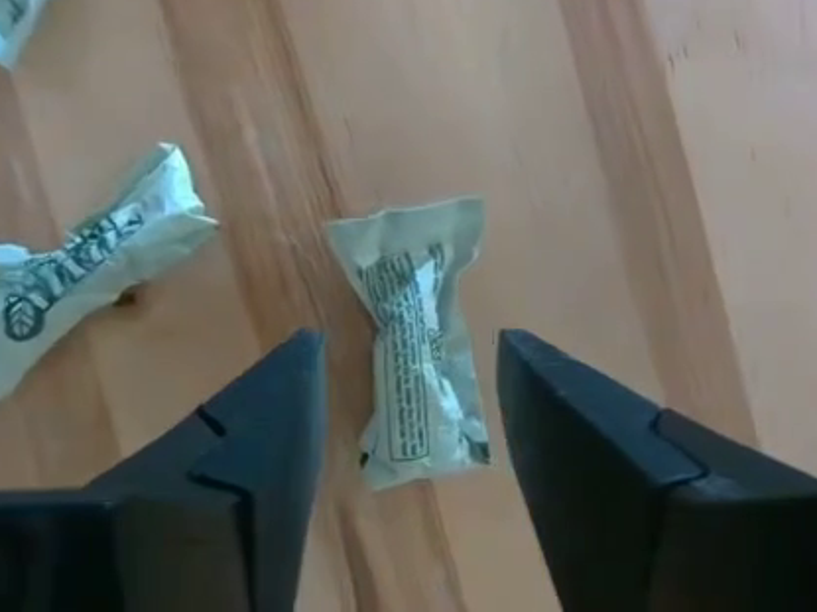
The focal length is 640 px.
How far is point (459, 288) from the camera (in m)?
0.130
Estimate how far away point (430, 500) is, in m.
0.130
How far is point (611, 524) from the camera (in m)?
0.071
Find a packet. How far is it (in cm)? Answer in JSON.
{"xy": [404, 248], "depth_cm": 12.3}
